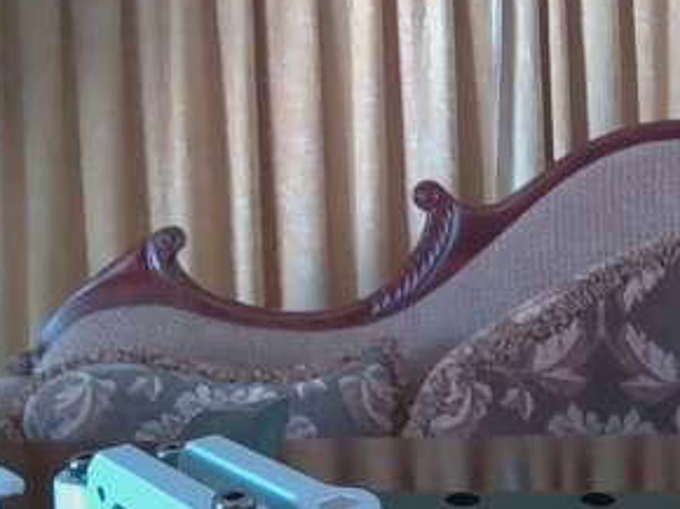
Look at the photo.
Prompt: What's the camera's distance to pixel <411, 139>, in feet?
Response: 7.9 feet

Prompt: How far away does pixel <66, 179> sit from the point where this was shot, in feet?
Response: 8.5 feet

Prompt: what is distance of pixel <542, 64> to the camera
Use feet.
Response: 7.6 feet

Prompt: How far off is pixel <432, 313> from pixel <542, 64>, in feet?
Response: 2.7 feet

